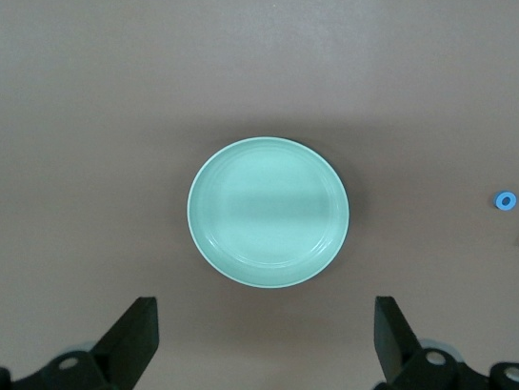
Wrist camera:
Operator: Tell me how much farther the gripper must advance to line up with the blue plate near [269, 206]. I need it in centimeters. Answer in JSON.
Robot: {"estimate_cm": 30.9}
